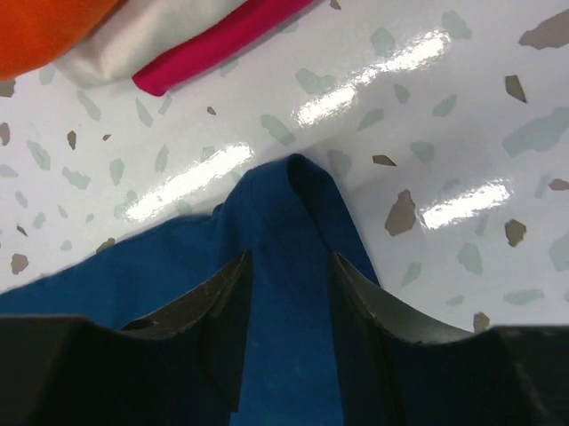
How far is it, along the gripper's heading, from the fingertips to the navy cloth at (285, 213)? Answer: Around 0.025 metres
